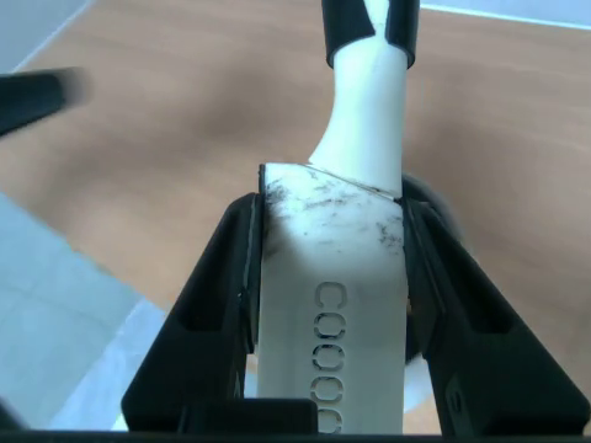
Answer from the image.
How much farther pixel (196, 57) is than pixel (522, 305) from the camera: 38.1 cm.
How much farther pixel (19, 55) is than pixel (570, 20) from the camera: 34.3 cm.
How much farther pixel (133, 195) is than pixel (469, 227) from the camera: 17.0 cm.
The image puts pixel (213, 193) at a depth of 57.6 cm.
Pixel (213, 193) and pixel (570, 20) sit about 51.7 cm from each other.
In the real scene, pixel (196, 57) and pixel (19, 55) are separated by 39.5 cm, point to point.
